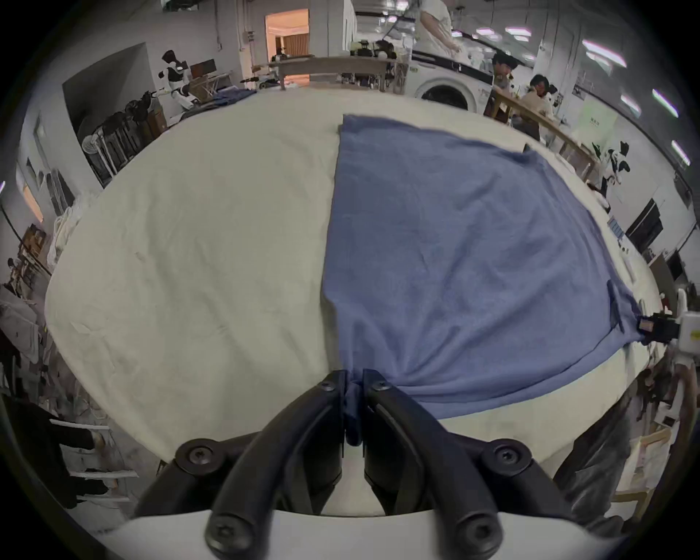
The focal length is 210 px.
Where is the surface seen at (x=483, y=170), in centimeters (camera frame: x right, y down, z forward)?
(23.1, -19.1, 27.9)

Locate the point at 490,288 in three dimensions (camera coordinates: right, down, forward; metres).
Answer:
(0.152, 0.009, 0.193)

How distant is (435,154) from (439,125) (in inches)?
9.33

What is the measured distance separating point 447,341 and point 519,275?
14.2 centimetres

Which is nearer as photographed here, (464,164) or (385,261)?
(385,261)

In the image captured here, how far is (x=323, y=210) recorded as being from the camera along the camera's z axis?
0.673 ft

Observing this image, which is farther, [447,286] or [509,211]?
[509,211]

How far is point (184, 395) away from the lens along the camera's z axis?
5.35 inches

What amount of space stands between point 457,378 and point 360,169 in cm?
25.9

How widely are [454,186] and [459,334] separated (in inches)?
7.82

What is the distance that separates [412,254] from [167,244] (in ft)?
0.873

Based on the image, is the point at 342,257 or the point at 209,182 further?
the point at 209,182

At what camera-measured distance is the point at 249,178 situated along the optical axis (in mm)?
227

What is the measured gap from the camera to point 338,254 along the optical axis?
19.0 cm

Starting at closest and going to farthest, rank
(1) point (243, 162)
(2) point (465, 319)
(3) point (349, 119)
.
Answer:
(2) point (465, 319) → (1) point (243, 162) → (3) point (349, 119)

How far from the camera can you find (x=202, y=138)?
329 mm

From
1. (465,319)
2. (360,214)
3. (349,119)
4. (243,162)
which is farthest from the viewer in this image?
(349,119)

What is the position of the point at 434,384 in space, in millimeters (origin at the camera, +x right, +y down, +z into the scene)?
(72, 89, 155)

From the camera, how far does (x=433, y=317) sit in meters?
0.175

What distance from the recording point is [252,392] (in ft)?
0.479

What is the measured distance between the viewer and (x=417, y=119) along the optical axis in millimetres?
399

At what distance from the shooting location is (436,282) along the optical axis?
187 millimetres

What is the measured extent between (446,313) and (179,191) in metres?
0.381
